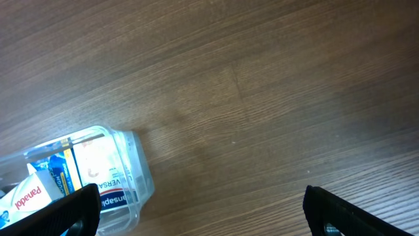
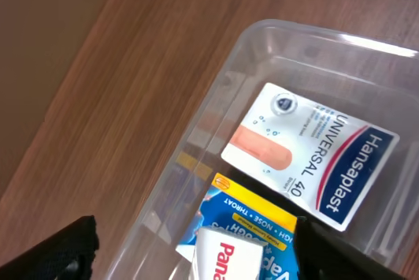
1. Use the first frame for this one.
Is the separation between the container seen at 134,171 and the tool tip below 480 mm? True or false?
True
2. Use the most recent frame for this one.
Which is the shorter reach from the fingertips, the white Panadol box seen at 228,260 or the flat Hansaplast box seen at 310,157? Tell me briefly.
It's the white Panadol box that's closer.
